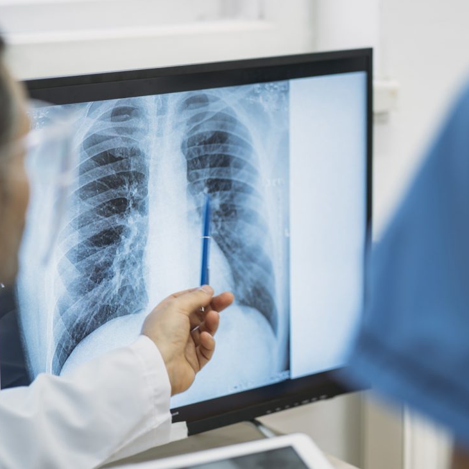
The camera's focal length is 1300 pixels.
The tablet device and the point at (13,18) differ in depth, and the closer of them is the tablet device.
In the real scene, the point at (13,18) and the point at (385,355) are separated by 0.78 m, point to point.
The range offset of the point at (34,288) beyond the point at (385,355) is 0.49 m.
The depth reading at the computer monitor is 1.36 m.
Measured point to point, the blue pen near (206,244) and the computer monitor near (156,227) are 0.06 m apart.
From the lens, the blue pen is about 1.38 m away.
